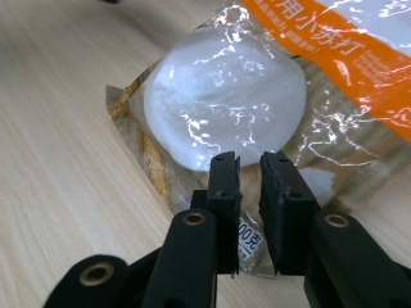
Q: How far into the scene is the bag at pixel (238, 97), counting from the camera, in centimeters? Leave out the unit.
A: 14.3
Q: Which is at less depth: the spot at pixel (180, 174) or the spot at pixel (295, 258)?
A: spot at pixel (295, 258)
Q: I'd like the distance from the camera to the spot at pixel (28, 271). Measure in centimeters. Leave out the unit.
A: 15.5
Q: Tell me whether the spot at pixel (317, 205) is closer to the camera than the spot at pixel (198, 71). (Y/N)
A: Y
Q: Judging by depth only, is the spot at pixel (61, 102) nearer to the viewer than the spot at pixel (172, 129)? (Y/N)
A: N
